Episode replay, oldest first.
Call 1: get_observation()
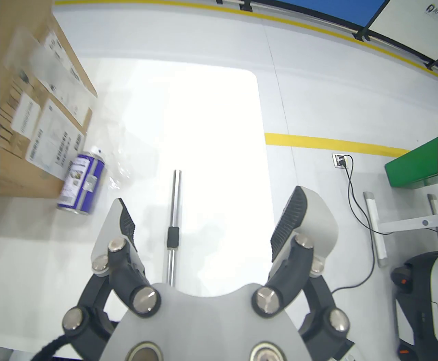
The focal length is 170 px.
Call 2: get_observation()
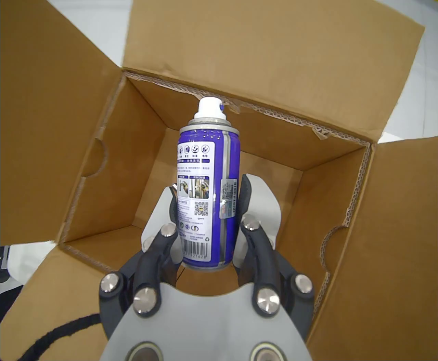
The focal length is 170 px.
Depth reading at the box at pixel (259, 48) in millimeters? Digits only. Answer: 155
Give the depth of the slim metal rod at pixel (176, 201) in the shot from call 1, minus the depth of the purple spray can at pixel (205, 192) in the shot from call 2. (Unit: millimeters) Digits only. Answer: 195
